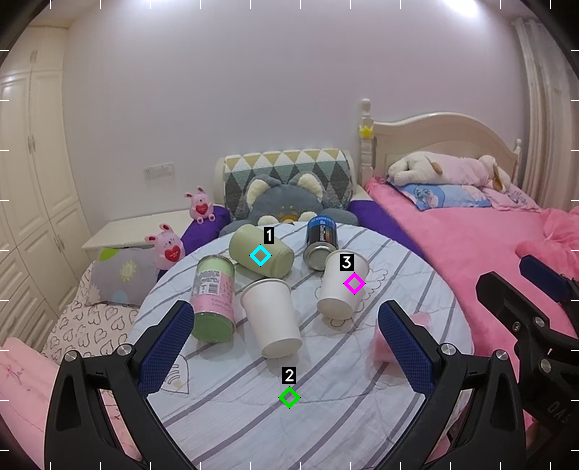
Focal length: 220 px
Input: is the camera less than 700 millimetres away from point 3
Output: yes
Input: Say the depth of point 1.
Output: 374 millimetres
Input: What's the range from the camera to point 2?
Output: 204 millimetres
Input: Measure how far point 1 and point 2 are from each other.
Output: 232 millimetres
